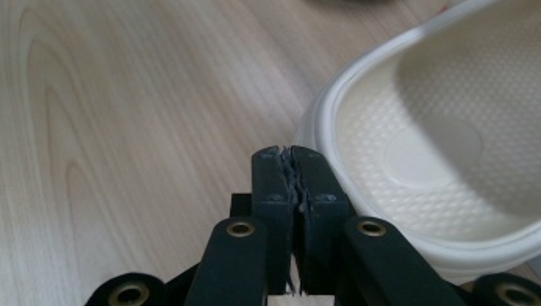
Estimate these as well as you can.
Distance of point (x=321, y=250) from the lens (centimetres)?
7.8 cm.

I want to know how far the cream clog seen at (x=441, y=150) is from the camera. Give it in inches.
6.2 in.

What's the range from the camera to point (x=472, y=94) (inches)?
6.8 in.

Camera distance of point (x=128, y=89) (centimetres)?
18.2 cm.

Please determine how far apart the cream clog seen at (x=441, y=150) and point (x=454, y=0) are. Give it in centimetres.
11.2 cm.

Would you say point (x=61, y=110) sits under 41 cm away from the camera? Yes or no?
Yes.

